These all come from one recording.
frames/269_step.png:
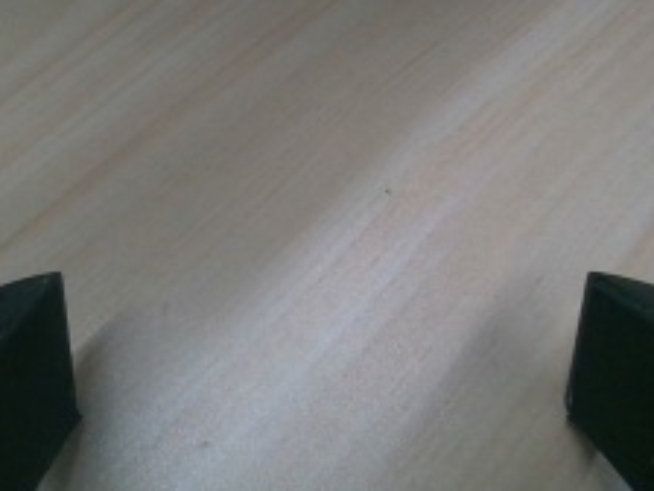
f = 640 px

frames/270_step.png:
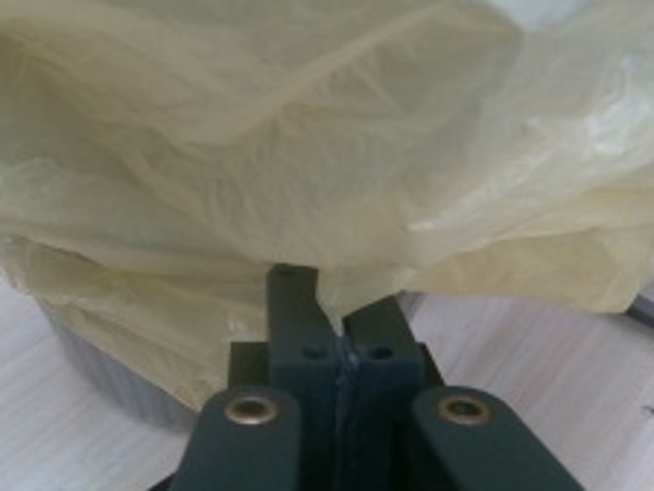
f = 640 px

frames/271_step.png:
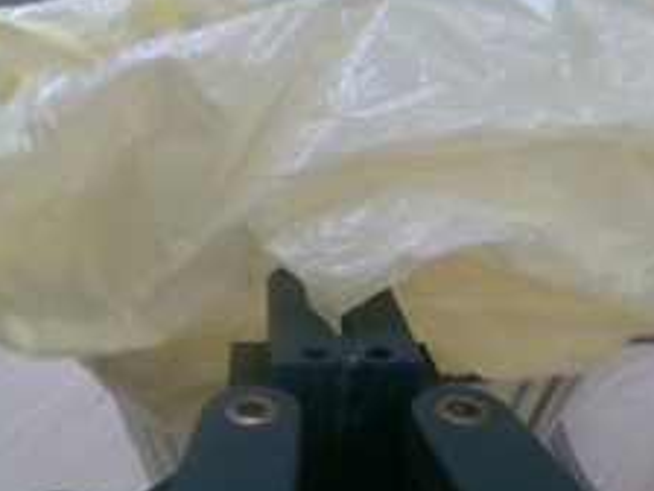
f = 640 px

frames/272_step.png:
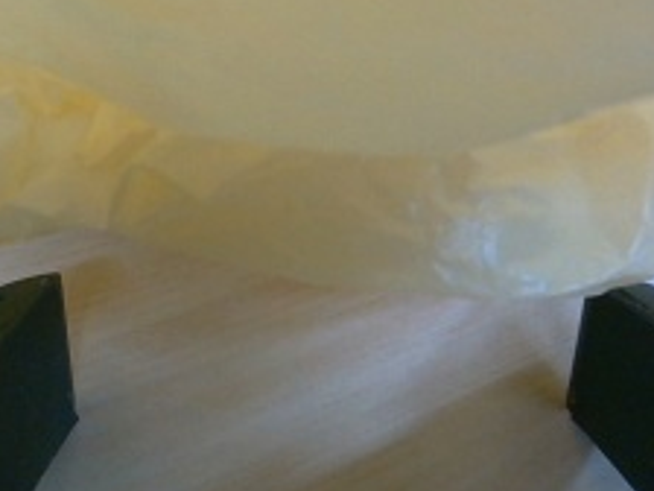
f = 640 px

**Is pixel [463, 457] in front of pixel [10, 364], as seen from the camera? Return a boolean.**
False

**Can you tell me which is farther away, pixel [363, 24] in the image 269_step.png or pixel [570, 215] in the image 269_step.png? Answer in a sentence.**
Measured from the camera, the farther of pixel [363, 24] in the image 269_step.png and pixel [570, 215] in the image 269_step.png is pixel [363, 24] in the image 269_step.png.

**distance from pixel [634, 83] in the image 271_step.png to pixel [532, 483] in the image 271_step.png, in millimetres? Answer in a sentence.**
The Euclidean distance from pixel [634, 83] in the image 271_step.png to pixel [532, 483] in the image 271_step.png measures 94 mm.

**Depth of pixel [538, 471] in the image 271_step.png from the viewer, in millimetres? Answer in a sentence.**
The image puts pixel [538, 471] in the image 271_step.png at a depth of 64 mm.

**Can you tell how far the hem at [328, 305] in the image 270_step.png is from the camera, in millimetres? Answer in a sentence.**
In camera coordinates, the hem at [328, 305] in the image 270_step.png has a depth of 93 mm.

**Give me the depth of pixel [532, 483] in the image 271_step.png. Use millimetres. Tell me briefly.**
Pixel [532, 483] in the image 271_step.png sits 62 mm from the camera.

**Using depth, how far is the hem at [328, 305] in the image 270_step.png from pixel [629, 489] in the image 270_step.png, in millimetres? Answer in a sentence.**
The segment joining the hem at [328, 305] in the image 270_step.png and pixel [629, 489] in the image 270_step.png has a length of 233 mm.

